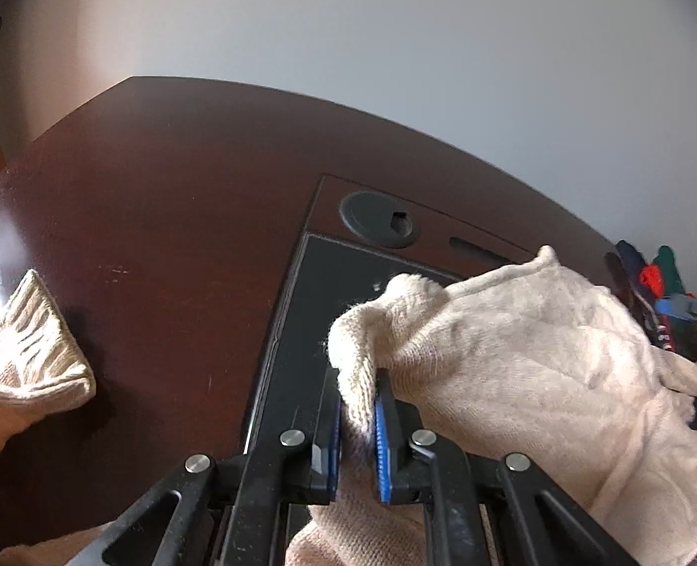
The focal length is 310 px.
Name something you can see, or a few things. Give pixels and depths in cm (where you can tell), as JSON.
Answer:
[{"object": "dark brown desk", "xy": [160, 253], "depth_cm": 16.0}, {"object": "round cable grommet", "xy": [380, 214]}, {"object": "beige knit sweater", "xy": [525, 363], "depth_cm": 17.0}]

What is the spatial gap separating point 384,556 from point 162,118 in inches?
15.17

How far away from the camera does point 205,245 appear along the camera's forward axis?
17.3cm

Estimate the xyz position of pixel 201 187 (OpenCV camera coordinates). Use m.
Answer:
(-0.107, -0.071, 0.202)

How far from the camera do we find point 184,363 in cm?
13.0

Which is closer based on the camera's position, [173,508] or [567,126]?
[173,508]

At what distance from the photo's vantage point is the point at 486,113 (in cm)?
38.0

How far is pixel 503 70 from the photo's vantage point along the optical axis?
12.74 inches

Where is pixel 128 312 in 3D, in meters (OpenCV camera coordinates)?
(-0.117, 0.015, 0.134)

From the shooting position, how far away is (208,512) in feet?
0.17

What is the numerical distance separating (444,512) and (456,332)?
128mm

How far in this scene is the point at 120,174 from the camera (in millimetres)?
187

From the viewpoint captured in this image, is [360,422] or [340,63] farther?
[340,63]

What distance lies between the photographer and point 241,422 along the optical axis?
4.76 inches

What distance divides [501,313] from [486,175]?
0.26m

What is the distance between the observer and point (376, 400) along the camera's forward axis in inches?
3.78

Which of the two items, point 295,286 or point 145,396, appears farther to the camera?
point 295,286

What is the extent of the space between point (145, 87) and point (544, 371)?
1.805 ft
